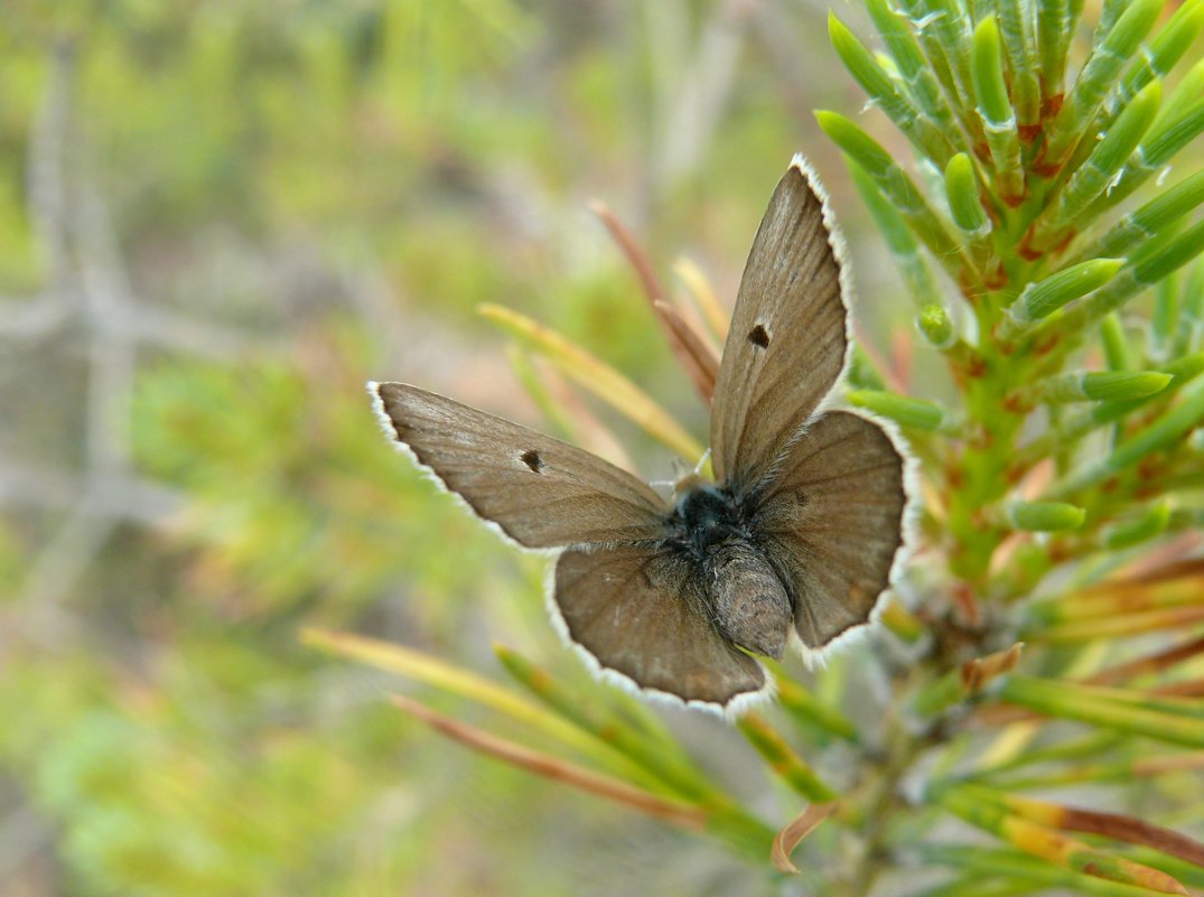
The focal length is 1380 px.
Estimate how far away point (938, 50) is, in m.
0.04
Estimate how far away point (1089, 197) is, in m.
0.04
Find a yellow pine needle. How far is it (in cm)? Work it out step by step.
Pixel: (450, 683)
Edge pixels: (304, 629), (607, 757)
Span in the image = sqrt((607 - 304)^2 + (757 - 629)^2) = 329 px
Actual span: about 1.5 cm
Distance from the camera = focal length * actual span / span in the image = 1380 * 1.5 / 329 = 6.3 cm
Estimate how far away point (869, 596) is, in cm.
5.3
